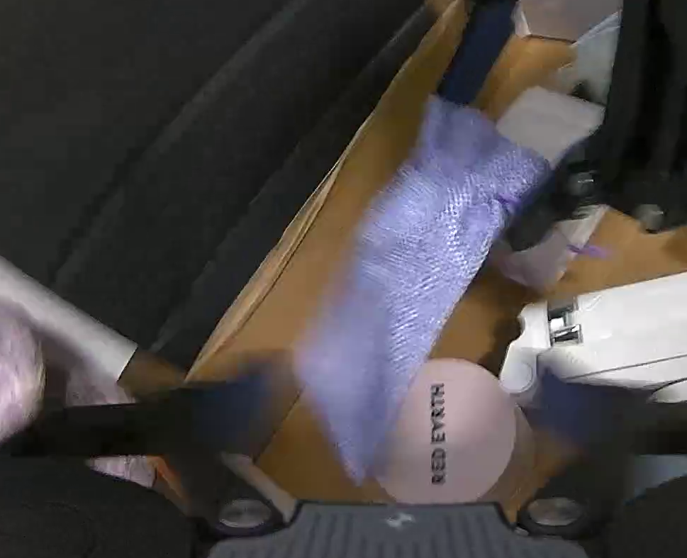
> Point <586, 252> — depth?
A. 22.3 cm B. 12.2 cm C. 40.7 cm D. 74.3 cm
A
> Compute the depth of point <467, 251> in camera coordinates.
A. 10.2 cm B. 17.2 cm C. 29.0 cm
B
> Judging from the image, how far is point <467, 251> from point <586, 252>?
A. 8.6 cm B. 18.4 cm
A
> Please report the distance between the lens and point <438, 227>.
A. 8.8 cm B. 17.5 cm
B
> Please tell me the depth of point <451, 376> as seen from the camera.
A. 18.3 cm B. 29.3 cm
A
> Depth check: which is nearer the camera, point <668, 346> or point <239, 283>?
A. point <668, 346> B. point <239, 283>
A
